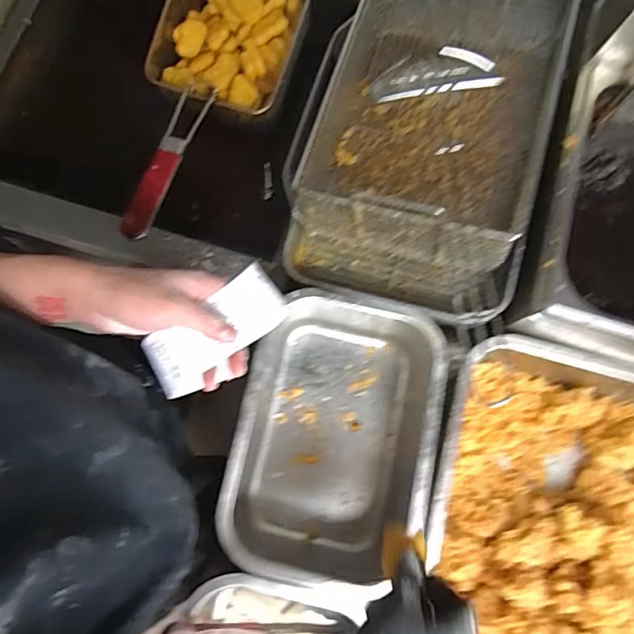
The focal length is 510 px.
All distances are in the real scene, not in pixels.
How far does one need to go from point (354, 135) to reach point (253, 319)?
0.392 m

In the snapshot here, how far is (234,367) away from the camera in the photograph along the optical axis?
45.1 centimetres

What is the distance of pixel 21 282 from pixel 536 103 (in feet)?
2.140

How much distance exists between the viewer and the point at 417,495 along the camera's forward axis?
57.7cm

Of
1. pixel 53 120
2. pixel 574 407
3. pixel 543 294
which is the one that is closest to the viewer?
pixel 543 294

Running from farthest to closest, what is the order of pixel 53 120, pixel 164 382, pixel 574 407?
1. pixel 53 120
2. pixel 574 407
3. pixel 164 382

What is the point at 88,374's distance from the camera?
16.41 inches

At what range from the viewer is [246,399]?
58.4cm

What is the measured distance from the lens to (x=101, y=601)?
0.394m

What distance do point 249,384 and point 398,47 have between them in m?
0.540

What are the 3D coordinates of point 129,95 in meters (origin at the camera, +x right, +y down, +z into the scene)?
(-0.321, -0.377, 0.836)

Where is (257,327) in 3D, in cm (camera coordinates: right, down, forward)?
(-5.5, 0.9, 45.7)

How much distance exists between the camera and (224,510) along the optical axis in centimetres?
55.5

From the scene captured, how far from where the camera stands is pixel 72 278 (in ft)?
1.299

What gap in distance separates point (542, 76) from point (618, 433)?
0.477m

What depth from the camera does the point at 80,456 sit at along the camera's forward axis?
0.359 m

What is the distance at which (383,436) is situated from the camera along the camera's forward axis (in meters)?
0.680

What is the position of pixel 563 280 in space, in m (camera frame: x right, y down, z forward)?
(0.262, -0.041, 0.568)

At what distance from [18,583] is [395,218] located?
46.1 cm

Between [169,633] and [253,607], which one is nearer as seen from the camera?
[169,633]

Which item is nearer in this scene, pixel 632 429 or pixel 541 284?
pixel 541 284

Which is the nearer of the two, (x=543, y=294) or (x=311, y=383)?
(x=543, y=294)

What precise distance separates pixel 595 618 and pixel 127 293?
597mm
